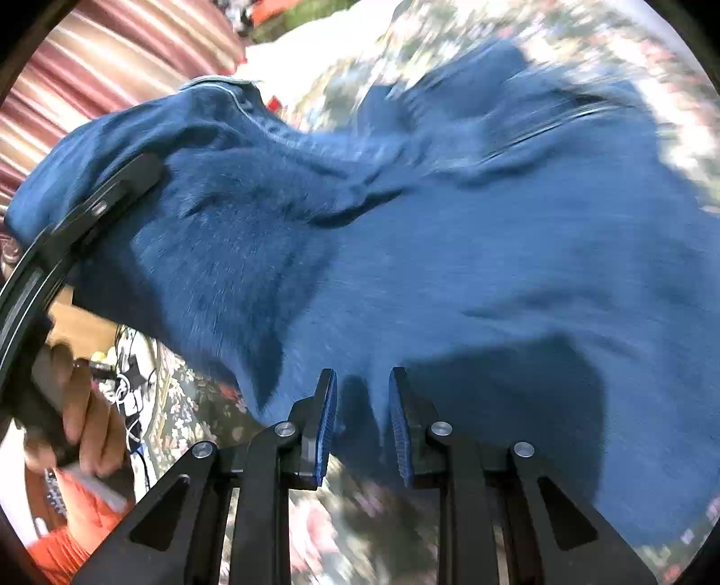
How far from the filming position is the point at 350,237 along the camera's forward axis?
167 millimetres

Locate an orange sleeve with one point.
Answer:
[63,549]

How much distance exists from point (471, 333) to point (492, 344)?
12 millimetres

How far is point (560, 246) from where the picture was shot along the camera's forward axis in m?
0.107

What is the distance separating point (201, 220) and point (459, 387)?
0.161 m

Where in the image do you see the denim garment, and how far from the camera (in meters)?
[495,252], 0.125 meters

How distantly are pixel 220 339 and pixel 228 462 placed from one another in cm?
8.7

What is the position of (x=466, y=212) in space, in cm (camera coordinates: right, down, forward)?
(5.7, -5.1, 13.9)

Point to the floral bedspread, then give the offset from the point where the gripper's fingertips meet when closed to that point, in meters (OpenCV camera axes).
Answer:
[198,405], offset (-0.188, 0.078, 0.127)

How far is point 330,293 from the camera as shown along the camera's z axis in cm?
15.6

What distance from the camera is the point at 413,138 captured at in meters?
0.162

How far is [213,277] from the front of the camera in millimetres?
135

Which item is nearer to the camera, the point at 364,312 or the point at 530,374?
the point at 530,374

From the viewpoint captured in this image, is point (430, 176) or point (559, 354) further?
point (430, 176)

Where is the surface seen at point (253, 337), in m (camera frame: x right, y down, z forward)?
(-0.061, 0.019, 0.144)

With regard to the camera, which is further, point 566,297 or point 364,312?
point 364,312

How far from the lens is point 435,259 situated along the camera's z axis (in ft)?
0.462

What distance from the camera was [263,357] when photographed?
0.474 feet

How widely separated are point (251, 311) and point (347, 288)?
0.181 feet

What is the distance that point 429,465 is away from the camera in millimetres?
66
